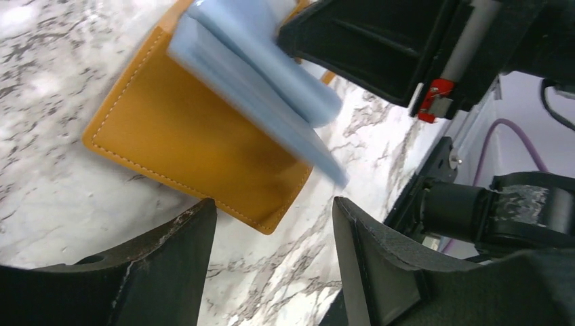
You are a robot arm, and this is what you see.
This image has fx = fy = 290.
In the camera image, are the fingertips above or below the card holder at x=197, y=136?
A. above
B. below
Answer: B
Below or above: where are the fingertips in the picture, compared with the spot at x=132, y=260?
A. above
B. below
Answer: A
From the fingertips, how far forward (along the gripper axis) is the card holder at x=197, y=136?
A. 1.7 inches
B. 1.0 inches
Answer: B
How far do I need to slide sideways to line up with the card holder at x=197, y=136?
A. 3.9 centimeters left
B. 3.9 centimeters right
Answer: A
